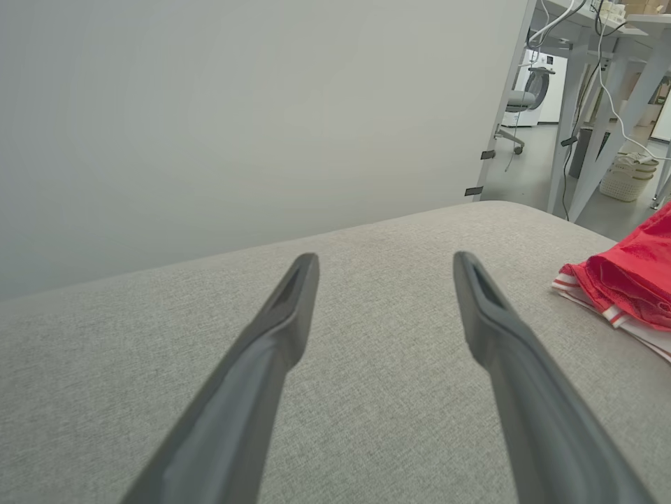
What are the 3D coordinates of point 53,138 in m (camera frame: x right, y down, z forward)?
(-0.336, -0.136, 0.424)

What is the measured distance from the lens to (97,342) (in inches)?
9.50

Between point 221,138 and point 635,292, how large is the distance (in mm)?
531

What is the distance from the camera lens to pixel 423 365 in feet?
0.754

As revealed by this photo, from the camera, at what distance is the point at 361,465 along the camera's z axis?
0.174 m

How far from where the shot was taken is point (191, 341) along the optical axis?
24.4cm

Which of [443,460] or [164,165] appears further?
[164,165]

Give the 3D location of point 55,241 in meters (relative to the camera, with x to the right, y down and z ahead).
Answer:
(-0.372, -0.015, 0.481)

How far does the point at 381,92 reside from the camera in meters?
0.577

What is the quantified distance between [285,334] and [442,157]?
0.721 metres

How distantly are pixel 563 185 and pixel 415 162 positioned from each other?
1.071m

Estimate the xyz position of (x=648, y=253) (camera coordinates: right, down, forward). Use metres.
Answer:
(0.312, 0.003, 0.302)

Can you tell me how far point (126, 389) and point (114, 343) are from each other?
0.045 m

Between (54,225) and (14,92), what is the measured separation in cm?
16.4

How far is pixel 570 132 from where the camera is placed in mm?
1116

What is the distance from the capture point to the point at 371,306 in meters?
0.282

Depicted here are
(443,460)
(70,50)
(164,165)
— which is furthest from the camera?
(164,165)

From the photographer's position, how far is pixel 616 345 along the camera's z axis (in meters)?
0.260

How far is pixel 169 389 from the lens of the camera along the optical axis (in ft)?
0.688

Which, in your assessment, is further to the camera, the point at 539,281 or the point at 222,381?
the point at 539,281

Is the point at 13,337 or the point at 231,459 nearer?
the point at 231,459

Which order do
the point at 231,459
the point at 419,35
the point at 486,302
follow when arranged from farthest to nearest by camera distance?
the point at 419,35
the point at 486,302
the point at 231,459

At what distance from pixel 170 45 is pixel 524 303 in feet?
1.636
